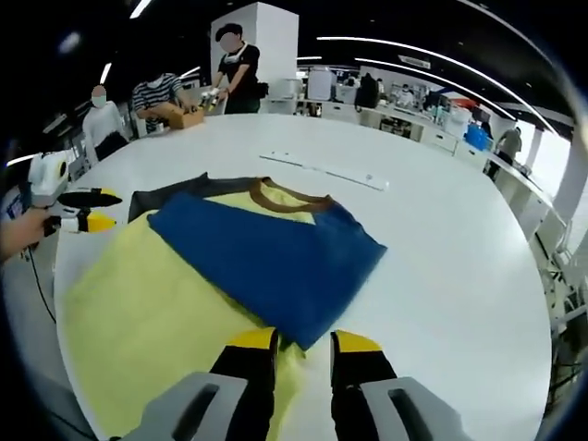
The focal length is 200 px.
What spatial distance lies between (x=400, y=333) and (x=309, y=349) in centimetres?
8.5

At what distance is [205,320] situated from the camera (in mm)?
144

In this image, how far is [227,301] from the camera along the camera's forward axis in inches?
6.37

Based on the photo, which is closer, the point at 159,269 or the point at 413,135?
the point at 159,269

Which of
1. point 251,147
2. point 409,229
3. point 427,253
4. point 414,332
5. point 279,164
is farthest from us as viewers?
point 251,147

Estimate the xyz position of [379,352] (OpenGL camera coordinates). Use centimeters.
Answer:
(4.0, -6.1, -7.0)

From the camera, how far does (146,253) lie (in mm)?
200

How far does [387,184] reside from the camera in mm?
344

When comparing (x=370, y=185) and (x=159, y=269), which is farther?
(x=370, y=185)

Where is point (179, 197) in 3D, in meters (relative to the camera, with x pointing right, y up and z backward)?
(-0.197, 0.044, -0.297)

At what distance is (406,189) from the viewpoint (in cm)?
33.3

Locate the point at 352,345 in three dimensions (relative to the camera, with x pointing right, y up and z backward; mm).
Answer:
(29, -61, -79)

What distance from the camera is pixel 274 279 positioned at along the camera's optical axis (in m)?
0.182

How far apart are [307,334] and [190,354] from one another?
100mm

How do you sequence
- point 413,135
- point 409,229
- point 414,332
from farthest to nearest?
1. point 413,135
2. point 409,229
3. point 414,332

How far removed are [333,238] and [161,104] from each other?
1.410 metres

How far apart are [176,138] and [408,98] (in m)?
5.625

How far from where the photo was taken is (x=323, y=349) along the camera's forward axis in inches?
5.10

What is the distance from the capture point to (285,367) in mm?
117

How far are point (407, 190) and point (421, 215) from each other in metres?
0.077

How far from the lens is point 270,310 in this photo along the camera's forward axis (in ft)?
0.511

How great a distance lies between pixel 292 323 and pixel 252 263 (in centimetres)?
7.7

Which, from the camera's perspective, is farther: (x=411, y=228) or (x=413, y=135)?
(x=413, y=135)
